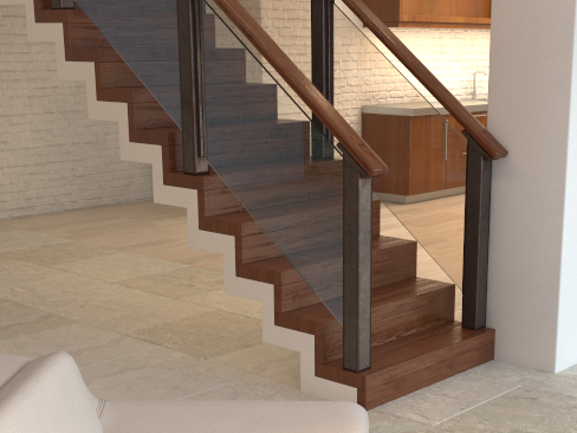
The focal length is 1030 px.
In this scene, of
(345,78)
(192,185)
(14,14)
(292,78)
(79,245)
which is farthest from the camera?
(14,14)

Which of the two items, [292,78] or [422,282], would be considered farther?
[422,282]

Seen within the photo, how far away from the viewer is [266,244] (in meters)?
4.90

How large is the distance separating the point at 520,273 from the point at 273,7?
203 cm

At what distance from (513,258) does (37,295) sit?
3.10m

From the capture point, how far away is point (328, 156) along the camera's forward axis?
4.40 metres

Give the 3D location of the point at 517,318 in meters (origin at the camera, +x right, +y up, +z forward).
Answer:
(1.12, -0.50, 4.95)

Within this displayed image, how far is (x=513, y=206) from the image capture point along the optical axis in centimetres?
489

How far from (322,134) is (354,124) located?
1073mm

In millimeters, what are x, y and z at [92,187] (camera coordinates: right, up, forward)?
(-1821, 255, 9917)

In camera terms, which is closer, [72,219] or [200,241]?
[200,241]

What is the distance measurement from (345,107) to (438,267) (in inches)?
81.8

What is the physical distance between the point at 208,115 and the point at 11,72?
482cm

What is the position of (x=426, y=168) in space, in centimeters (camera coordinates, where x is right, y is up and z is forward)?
(69, 24, 516)

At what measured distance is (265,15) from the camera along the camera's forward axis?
5.81m

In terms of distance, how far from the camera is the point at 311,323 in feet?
14.9

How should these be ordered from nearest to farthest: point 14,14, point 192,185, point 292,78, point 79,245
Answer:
point 292,78 < point 192,185 < point 79,245 < point 14,14

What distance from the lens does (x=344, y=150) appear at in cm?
428

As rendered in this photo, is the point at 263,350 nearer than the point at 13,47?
Yes

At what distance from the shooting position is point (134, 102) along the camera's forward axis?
5.20 meters

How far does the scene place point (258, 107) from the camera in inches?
183

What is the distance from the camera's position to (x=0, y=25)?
911 cm

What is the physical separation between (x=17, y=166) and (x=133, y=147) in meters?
4.39
